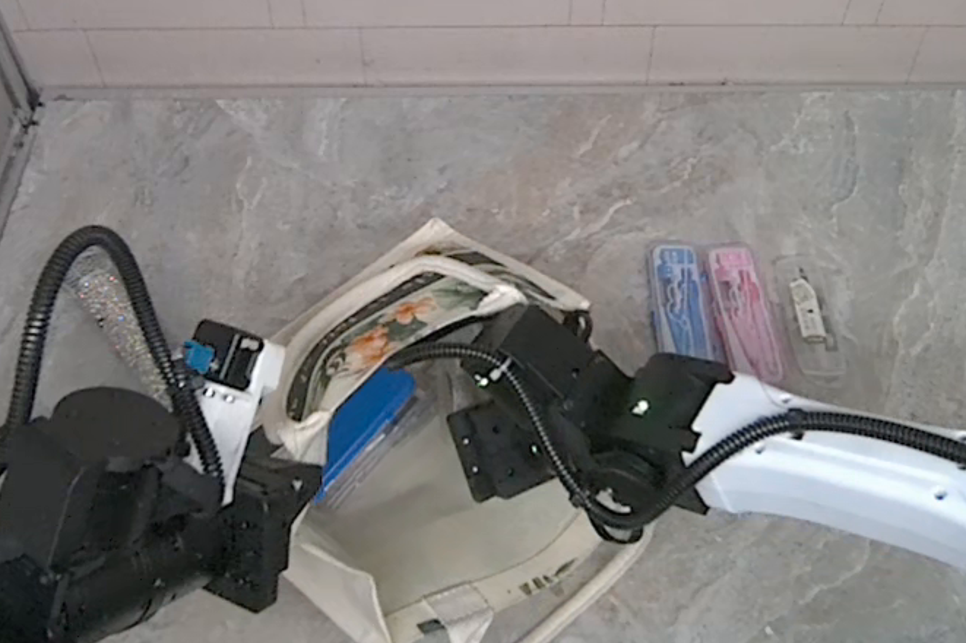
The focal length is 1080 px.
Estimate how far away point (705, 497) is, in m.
0.58
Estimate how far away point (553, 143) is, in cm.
116.9
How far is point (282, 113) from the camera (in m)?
1.19
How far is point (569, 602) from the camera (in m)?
0.84
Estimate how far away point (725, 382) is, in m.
0.60
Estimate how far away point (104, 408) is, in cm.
49.5
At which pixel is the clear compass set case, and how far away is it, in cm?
(810, 314), 100.9 cm
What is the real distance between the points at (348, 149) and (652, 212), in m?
0.33
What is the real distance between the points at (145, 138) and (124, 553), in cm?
73.2
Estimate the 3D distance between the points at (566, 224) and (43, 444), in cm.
69.3
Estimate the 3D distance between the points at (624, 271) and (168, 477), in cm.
64.2
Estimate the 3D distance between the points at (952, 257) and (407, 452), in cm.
57.4
